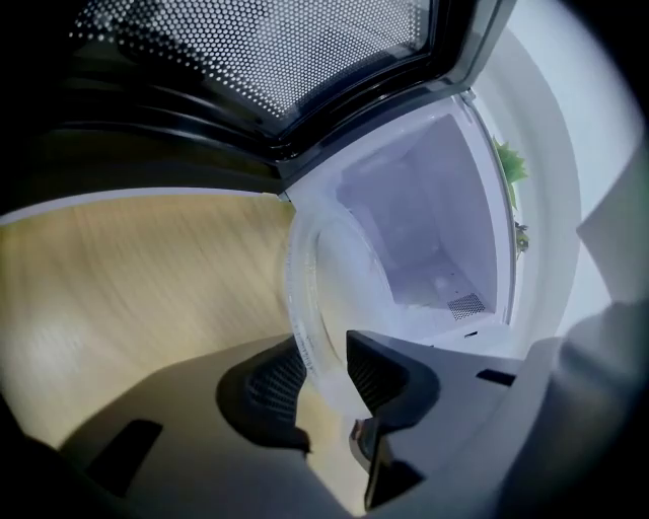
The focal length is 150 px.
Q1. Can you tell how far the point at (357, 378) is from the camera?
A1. Around 8.5 centimeters

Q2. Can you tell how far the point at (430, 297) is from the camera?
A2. Around 27.6 centimeters

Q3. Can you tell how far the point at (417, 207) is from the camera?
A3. Around 36.0 centimeters

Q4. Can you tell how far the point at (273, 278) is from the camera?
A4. Around 14.3 centimeters

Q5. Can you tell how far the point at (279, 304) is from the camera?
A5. Around 14.1 centimeters

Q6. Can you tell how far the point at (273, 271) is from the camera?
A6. Around 14.6 centimeters

